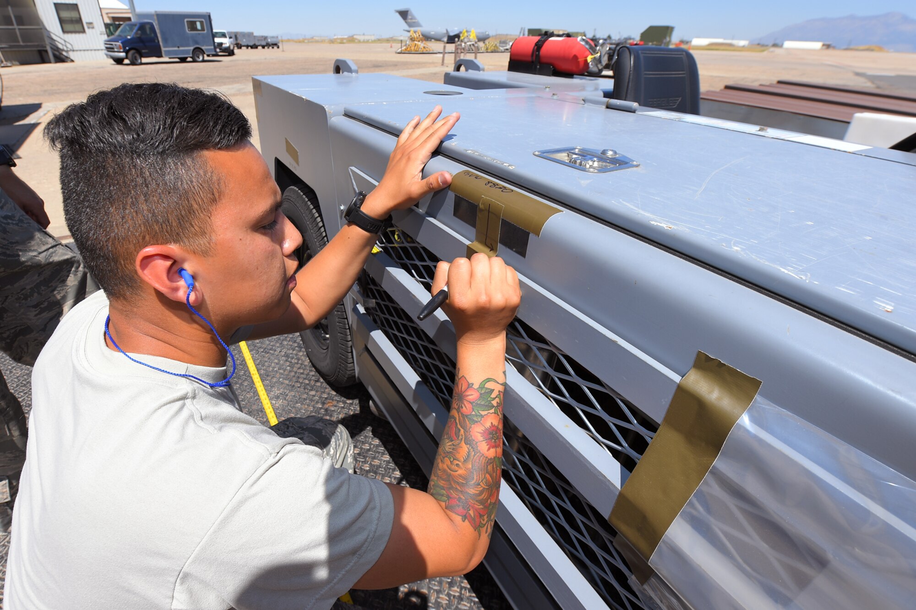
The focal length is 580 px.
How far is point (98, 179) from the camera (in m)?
1.00
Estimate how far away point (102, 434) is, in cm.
92.6
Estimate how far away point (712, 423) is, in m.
0.78
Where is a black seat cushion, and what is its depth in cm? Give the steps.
Position in the image: (657, 78)
Edge pixels: (613, 65), (699, 90)
Span in the image = √((699 − 613)² + (90 − 65)²) = 90 px
Real span ≈ 42.0 cm
Depth = focal length × real span / span in the image = 580 × 42.0 / 90 = 270.7 cm
